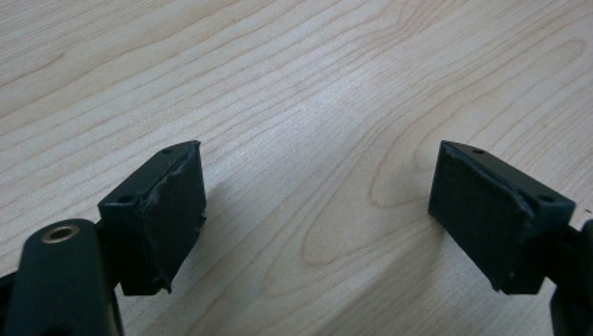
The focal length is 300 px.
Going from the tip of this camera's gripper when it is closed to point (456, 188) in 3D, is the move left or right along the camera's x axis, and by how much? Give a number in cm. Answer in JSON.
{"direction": "right", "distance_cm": 3.1}

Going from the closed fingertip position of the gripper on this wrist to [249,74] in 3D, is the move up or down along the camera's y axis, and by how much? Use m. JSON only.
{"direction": "up", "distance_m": 0.040}

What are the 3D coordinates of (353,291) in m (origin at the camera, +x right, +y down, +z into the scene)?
(0.017, 0.037, 0.090)

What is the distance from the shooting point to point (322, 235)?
9.7cm

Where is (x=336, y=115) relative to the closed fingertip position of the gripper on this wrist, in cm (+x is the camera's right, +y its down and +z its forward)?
(0.5, -2.2, 0.5)

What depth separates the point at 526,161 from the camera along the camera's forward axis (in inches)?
4.29

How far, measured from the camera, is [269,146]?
0.363ft

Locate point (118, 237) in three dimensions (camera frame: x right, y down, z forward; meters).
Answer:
(-0.037, 0.014, 0.062)

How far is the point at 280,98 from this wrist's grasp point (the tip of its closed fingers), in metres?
0.034

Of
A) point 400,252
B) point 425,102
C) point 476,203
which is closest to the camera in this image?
point 476,203

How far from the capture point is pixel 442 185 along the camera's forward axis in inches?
3.33

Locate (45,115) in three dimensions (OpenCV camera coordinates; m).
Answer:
(-0.096, -0.020, 0.115)

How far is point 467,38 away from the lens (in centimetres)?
13.4

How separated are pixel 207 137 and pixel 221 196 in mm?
24

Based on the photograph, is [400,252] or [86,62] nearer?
[400,252]

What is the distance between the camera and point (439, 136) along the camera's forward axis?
0.113m

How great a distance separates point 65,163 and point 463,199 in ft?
0.422

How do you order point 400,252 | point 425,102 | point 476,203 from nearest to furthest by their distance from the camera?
point 476,203 < point 400,252 < point 425,102

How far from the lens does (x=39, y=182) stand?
104mm

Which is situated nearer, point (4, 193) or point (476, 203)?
point (476, 203)

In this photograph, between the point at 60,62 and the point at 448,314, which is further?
the point at 60,62

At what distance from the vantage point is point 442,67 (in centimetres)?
12.7

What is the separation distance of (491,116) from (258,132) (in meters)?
0.090

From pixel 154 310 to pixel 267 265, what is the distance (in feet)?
0.115

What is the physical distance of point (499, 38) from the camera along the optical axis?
13.5 cm

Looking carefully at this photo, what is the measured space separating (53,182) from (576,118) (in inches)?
7.66
